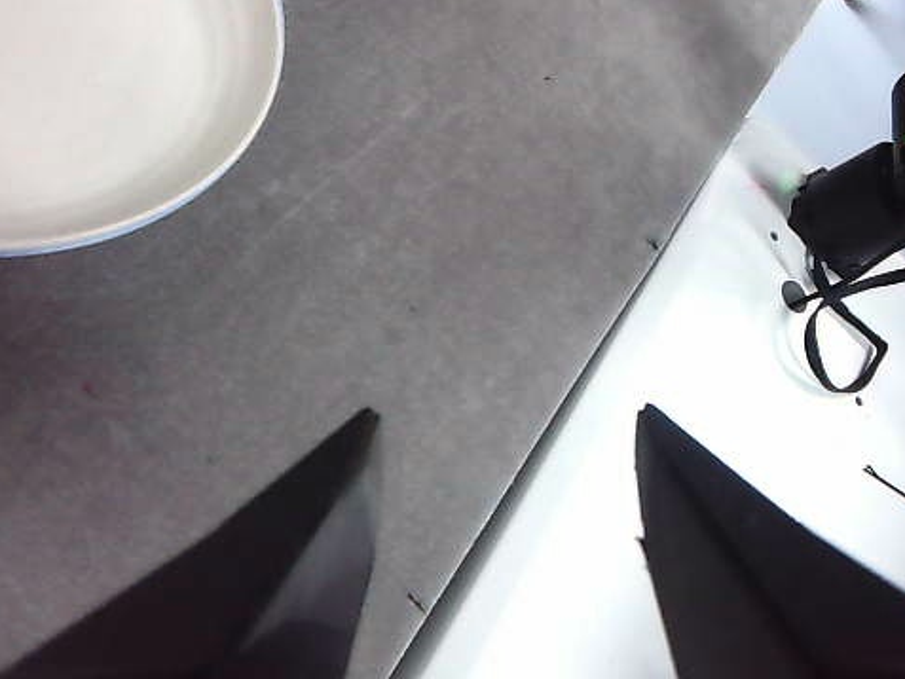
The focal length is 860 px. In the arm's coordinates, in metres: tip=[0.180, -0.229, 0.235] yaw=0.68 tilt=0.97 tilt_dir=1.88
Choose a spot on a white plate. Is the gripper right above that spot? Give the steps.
White plate: at (90, 19)
Where the gripper would land: (214, 597)
Error right in the image ~ -0.082 m
Error up in the image ~ 0.181 m
Image right, in the arm's axes = (cos(yaw), sin(yaw)) = (cos(0.68), sin(0.68)) = (0.778, 0.629)
Image up, in the arm's axes = (-sin(yaw), cos(yaw)) = (-0.629, 0.778)
Move = error right * image right + error up * image up = -0.082 * (0.778, 0.629) + 0.181 * (-0.629, 0.778) = (-0.178, 0.089) m
Target = tip + move = (0.180, -0.229) + (-0.178, 0.089) = (0.002, -0.140) m
Distance to move = sqrt((-0.178)**2 + 0.089**2) = 0.199 m
Lined up (within 0.02 m)? 0.199 >= 0.02, so no
